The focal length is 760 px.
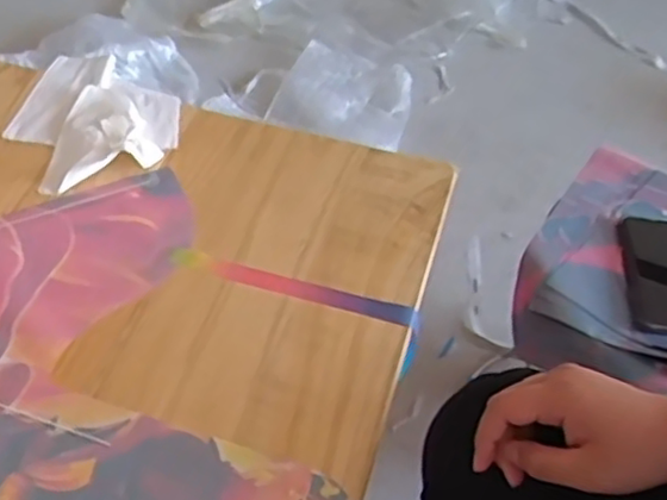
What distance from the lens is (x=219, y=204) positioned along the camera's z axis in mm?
777

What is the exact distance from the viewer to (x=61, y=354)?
2.102 ft

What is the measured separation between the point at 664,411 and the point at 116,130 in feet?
1.926

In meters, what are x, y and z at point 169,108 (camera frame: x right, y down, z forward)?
(-0.184, -0.159, 0.854)

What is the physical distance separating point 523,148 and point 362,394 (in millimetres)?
1028

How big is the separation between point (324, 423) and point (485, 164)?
39.48 inches

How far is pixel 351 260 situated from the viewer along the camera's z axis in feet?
2.368

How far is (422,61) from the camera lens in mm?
1680

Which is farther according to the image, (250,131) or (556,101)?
(556,101)

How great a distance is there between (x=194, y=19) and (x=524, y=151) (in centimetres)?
77.5

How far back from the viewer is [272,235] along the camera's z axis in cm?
74.3

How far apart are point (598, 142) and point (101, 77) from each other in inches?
42.47

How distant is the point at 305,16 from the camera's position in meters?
1.753

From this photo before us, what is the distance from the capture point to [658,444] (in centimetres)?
47.8

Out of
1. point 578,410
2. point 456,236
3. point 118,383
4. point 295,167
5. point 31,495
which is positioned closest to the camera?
point 578,410

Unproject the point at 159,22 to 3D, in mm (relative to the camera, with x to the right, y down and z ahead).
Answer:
(-391, -512, 1704)

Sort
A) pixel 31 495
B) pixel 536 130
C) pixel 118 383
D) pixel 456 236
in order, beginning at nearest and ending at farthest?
pixel 31 495
pixel 118 383
pixel 456 236
pixel 536 130

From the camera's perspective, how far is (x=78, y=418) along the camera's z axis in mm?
611

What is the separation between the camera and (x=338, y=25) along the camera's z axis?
173.9 centimetres

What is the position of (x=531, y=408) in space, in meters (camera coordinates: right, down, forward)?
(0.128, 0.103, 0.494)

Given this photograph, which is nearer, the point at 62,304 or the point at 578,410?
the point at 578,410

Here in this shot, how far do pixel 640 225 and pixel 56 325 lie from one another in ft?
2.096

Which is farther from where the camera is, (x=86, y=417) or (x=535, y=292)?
(x=535, y=292)
